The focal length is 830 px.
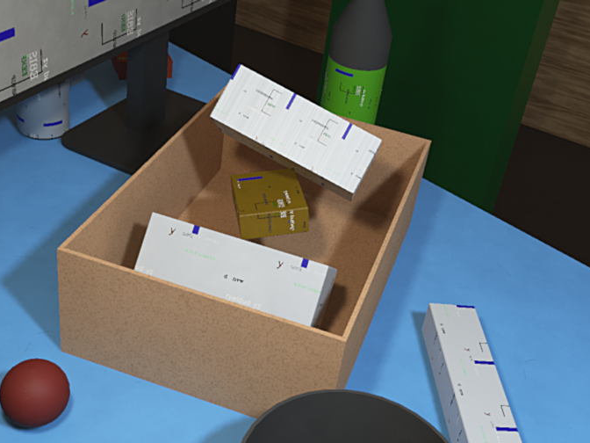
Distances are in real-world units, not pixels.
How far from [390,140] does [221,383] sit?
1.272 ft

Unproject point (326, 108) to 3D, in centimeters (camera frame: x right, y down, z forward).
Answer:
(4.1, -14.8, 108.2)

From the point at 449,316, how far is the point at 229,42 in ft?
6.682

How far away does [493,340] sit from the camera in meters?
0.871

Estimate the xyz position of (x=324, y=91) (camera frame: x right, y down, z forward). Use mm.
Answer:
(39, -170, 1080)

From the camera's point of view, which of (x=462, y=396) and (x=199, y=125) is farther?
(x=199, y=125)

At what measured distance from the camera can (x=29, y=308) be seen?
820 mm

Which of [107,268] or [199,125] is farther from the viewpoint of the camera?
[199,125]

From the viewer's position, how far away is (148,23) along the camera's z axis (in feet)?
3.328

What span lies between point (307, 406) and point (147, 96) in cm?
57.6

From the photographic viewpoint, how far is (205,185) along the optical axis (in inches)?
40.91

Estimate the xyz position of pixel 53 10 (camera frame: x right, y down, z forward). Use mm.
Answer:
(-247, -216, 851)

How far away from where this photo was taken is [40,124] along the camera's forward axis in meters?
1.066

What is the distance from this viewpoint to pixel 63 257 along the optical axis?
0.713 metres

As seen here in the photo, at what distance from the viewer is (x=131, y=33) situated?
0.989 metres

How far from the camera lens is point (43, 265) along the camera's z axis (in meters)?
0.878

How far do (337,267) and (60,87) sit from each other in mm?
427

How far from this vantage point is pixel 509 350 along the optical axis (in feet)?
2.825

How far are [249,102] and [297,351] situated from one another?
273mm

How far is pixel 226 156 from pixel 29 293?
32.9cm
